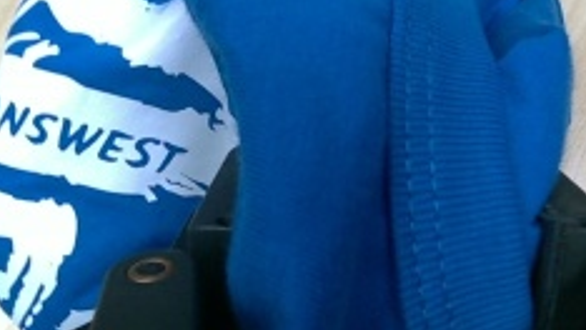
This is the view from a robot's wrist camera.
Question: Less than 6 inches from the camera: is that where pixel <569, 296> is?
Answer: yes

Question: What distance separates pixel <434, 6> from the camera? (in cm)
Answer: 7 centimetres

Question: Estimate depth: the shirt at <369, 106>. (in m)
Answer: 0.07 metres

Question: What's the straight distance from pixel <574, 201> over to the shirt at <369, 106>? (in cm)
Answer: 4 centimetres

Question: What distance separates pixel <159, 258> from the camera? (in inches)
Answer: 3 inches

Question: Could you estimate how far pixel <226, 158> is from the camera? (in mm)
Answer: 122 millimetres

